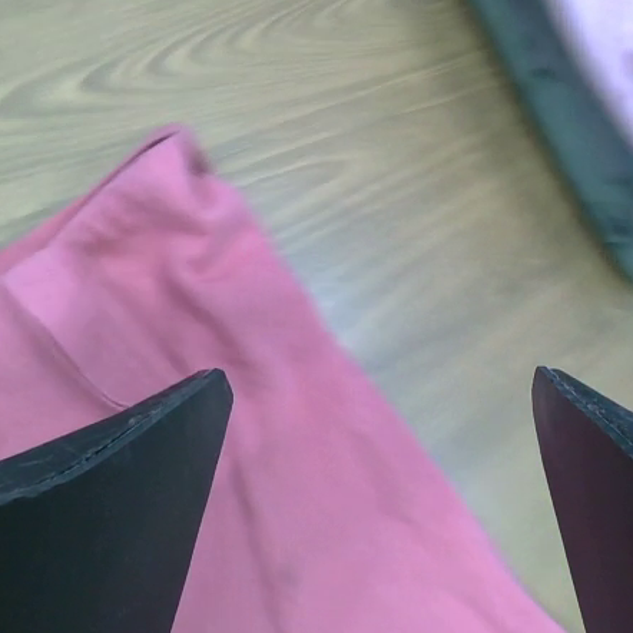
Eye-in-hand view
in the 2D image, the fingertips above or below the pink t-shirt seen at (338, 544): above
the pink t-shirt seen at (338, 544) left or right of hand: left
